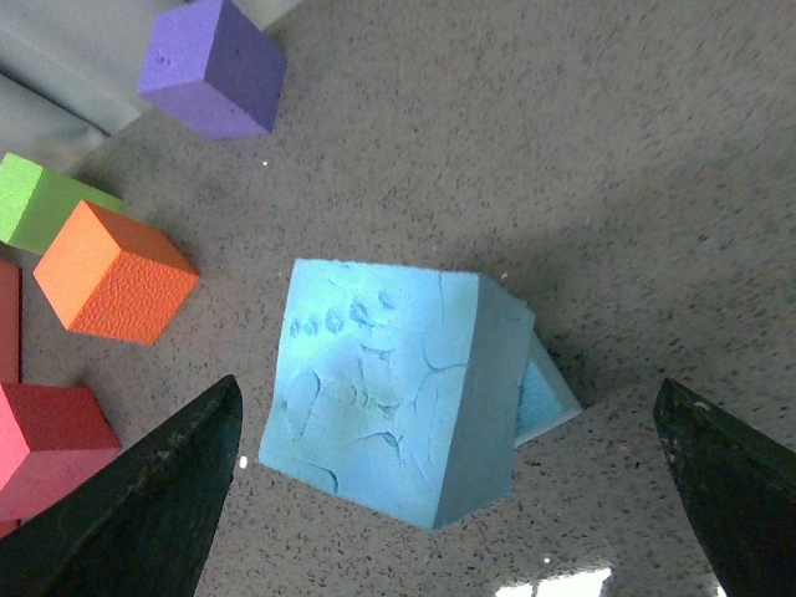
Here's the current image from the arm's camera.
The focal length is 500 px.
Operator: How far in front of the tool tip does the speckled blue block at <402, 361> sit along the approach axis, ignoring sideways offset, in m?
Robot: 0.022m
